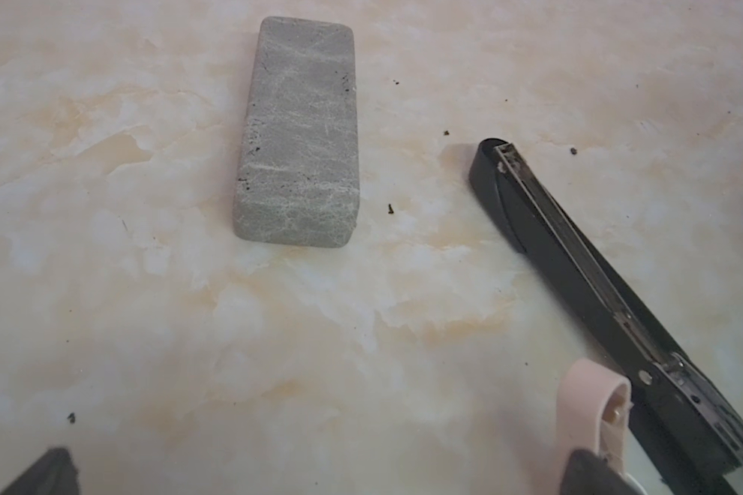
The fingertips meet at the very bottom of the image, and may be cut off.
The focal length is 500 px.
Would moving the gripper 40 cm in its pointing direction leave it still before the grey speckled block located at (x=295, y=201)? no
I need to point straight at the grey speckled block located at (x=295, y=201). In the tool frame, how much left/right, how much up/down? 0.7 cm to the left, 3.2 cm down
